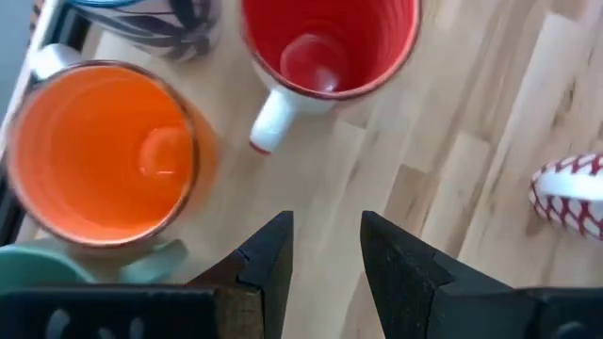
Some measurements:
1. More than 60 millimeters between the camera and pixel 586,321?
No.
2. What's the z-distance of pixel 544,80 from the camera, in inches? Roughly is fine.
It's about 12 inches away.
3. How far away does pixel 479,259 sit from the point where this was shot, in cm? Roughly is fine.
31 centimeters or so.
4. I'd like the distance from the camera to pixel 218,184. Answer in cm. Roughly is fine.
It's roughly 29 centimeters from the lens.
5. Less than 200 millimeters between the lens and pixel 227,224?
No.
